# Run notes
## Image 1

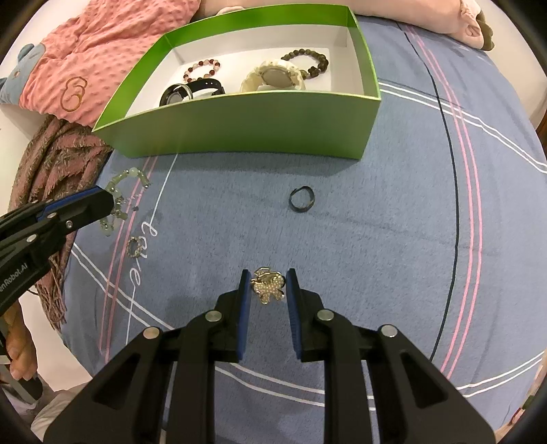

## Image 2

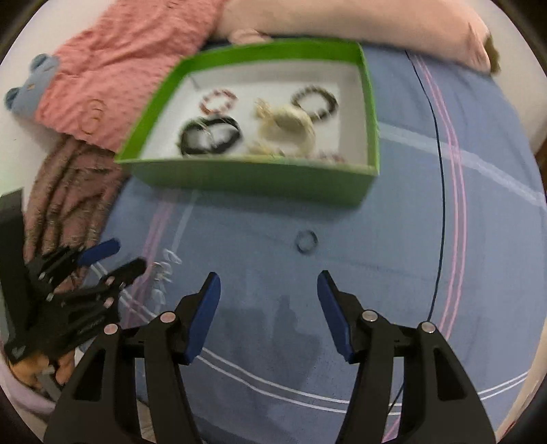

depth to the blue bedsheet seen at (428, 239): 177 mm
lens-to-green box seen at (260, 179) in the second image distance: 185 mm
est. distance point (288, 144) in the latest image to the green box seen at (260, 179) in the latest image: 80 mm
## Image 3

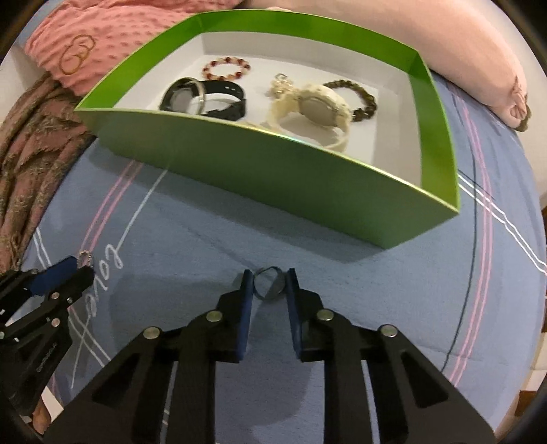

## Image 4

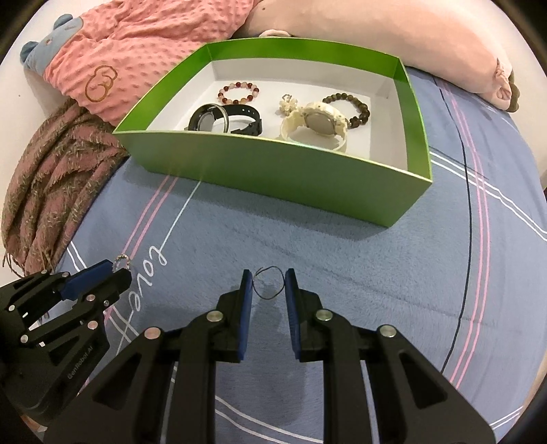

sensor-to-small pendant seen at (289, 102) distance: 215 mm
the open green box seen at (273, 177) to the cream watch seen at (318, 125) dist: 86 mm
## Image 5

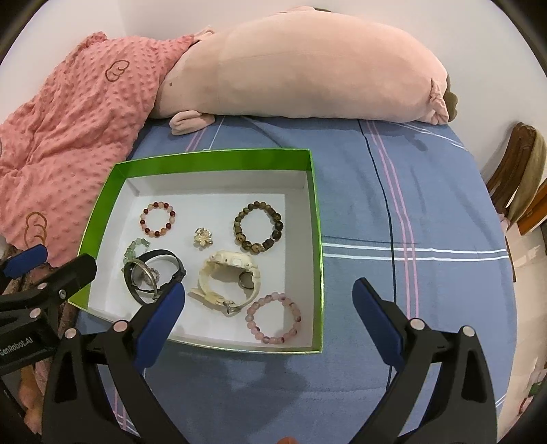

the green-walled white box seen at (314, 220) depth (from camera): 194 mm
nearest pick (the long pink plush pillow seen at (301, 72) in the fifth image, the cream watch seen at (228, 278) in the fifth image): the cream watch
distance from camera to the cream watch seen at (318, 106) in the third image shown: 141 mm
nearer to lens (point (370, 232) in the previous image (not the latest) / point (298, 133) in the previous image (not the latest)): point (370, 232) in the previous image (not the latest)
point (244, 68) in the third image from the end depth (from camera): 195 mm
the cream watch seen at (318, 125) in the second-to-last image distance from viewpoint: 190 mm
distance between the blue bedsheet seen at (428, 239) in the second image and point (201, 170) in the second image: 243 mm
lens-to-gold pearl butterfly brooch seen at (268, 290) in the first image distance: 128 mm
